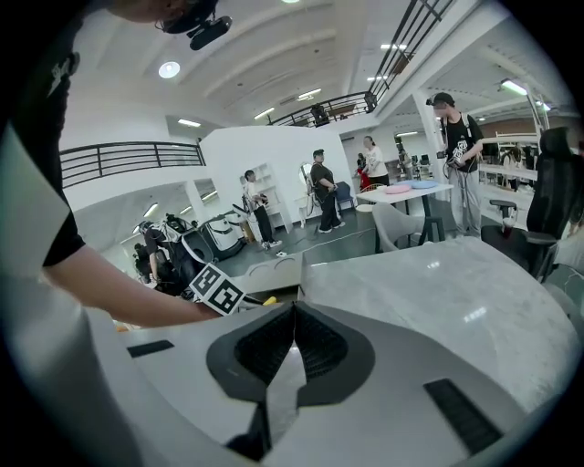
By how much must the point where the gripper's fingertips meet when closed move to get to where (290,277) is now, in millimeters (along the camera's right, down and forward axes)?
(-4, 86, 309)

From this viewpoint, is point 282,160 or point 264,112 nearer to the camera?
point 282,160

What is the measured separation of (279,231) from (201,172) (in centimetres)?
292.5

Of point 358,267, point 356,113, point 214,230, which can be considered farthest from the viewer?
point 356,113

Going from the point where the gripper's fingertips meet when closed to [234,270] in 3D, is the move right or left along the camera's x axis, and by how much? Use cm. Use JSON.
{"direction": "left", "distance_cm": 115.9}

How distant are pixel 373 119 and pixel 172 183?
6.498 m

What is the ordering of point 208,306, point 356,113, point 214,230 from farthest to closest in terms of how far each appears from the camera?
point 356,113 > point 214,230 > point 208,306

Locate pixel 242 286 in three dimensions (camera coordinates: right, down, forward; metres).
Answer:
(-0.186, 0.193, 0.458)

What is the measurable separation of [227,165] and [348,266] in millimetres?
4238

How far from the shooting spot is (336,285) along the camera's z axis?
1.283ft

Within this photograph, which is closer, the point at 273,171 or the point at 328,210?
the point at 328,210

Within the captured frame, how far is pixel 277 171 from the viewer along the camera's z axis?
11.268 feet

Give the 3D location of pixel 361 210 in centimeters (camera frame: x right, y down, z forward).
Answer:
(98.9, -33.8, 188.1)

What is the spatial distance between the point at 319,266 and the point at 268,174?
11.348ft

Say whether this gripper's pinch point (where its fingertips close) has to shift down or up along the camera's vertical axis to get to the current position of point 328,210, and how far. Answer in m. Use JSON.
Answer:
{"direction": "up", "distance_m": 0.507}

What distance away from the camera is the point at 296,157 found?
3.267 metres

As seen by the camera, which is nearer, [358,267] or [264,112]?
[358,267]

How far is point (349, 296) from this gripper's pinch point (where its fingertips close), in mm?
296

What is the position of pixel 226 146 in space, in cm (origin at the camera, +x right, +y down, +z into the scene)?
(-191.8, -247.5, 330.0)

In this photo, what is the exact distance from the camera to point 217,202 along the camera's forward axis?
5522 mm

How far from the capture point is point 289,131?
305.0cm

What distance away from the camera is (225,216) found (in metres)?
3.335

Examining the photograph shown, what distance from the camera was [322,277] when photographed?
44.3cm

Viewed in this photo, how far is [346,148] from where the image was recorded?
4824 mm

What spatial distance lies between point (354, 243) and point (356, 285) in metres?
1.827

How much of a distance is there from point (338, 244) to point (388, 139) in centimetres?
586.3

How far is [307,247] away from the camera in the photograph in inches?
96.56
